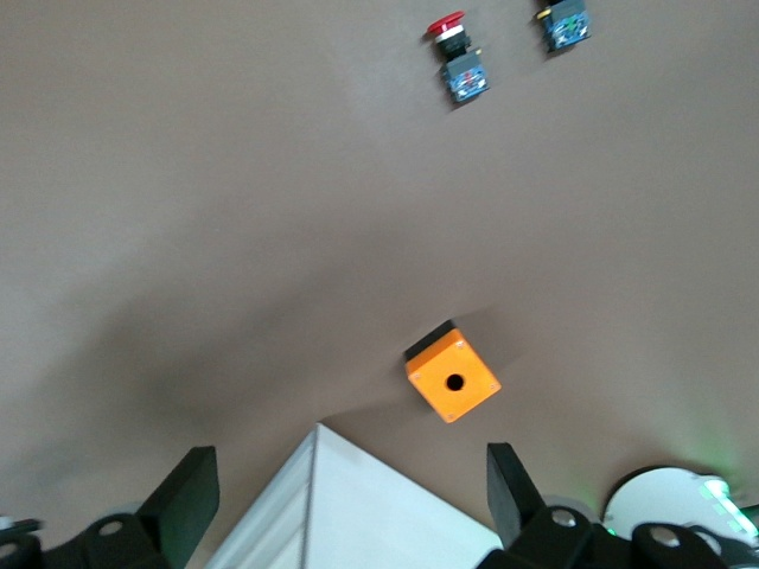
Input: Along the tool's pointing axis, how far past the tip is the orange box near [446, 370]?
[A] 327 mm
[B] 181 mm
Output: A
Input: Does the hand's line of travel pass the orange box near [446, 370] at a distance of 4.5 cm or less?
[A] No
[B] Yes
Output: A
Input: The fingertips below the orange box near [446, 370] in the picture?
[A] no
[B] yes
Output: B
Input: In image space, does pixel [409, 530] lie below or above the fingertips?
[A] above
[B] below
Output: B
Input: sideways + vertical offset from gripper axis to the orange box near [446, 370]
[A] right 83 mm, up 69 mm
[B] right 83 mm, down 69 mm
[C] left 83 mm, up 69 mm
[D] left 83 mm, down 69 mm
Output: B
